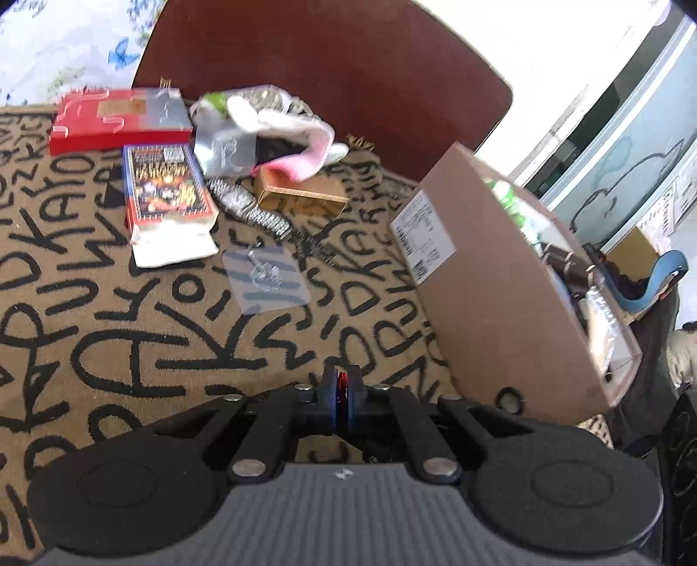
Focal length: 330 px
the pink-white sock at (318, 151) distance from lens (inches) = 10.3
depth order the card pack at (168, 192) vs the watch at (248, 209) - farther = watch
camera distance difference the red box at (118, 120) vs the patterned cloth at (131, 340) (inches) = 2.2
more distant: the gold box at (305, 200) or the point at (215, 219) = gold box at (305, 200)
